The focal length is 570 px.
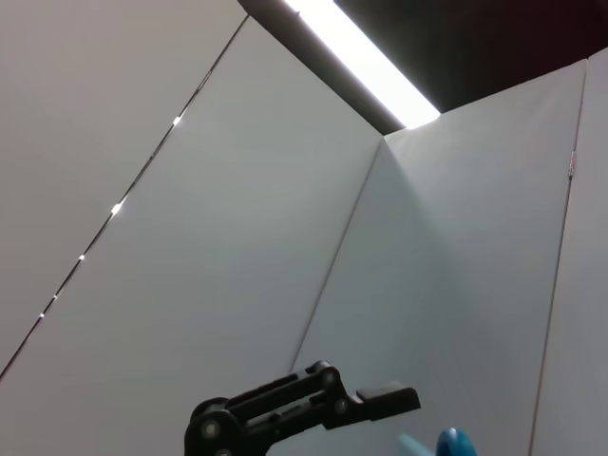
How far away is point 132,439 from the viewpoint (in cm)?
75.2

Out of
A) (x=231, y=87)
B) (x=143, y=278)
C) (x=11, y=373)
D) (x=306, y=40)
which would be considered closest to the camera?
(x=11, y=373)

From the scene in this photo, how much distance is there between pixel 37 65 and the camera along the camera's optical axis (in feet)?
2.607

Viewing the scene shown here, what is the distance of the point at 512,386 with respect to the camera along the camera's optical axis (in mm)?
622

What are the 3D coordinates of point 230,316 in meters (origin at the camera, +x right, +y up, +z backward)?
(-0.122, -0.134, -0.878)

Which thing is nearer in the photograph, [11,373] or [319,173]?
[11,373]

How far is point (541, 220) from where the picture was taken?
2.420ft

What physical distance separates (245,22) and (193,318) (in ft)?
1.773

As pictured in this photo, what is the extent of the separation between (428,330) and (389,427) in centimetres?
13.6

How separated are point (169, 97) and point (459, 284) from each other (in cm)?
52.3

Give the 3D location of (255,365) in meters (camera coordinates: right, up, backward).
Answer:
(-0.084, -0.208, -0.880)

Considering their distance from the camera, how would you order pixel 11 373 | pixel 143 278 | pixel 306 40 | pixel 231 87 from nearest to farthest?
pixel 11 373 → pixel 143 278 → pixel 231 87 → pixel 306 40

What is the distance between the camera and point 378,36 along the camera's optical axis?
120.34 inches

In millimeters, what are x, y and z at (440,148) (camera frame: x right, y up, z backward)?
(226, 141, -1004)

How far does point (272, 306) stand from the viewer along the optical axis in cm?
92.3

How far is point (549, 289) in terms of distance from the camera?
0.663 meters

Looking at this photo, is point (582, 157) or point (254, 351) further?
point (254, 351)

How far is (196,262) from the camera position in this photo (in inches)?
34.14

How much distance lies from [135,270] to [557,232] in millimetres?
560

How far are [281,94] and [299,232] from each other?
0.840 ft

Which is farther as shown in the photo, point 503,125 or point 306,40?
point 306,40

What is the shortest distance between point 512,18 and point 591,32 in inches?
14.42

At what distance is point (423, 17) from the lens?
303.5 centimetres
